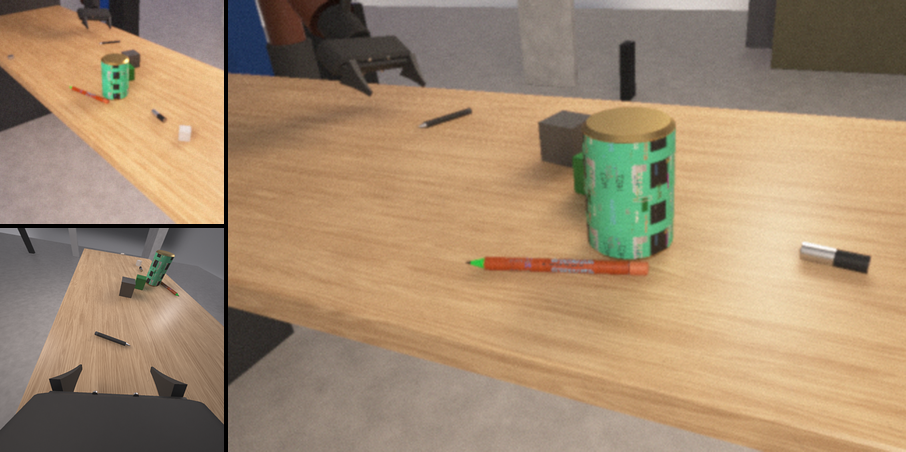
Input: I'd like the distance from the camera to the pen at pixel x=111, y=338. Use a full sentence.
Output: The range from the camera to the pen at pixel x=111, y=338 is 18.9 cm.
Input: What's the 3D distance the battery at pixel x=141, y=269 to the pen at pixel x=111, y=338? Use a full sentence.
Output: Measured point to point, the battery at pixel x=141, y=269 and the pen at pixel x=111, y=338 are 52.9 cm apart.
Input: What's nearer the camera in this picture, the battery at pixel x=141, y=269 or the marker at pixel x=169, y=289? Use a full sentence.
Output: Of the battery at pixel x=141, y=269 and the marker at pixel x=169, y=289, the one in front from the camera's view is the marker.
